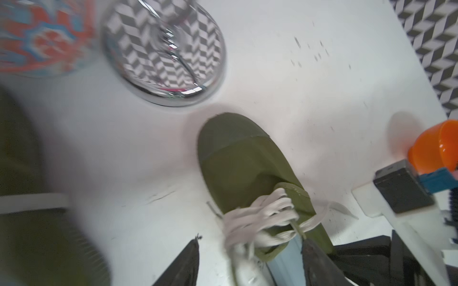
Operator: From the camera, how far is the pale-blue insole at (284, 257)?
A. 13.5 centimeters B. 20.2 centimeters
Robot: B.
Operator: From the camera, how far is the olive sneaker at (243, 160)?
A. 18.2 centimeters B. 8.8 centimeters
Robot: A.
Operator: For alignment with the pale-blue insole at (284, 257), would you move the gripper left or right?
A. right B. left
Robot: A.
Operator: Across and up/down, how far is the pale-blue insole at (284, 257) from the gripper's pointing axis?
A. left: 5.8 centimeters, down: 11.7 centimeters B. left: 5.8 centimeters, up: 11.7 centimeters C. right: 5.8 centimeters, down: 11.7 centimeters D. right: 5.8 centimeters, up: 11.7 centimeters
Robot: C.
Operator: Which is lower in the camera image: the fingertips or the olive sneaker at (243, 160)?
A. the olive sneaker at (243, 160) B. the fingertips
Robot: B.
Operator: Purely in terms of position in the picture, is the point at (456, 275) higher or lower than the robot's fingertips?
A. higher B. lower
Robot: B.
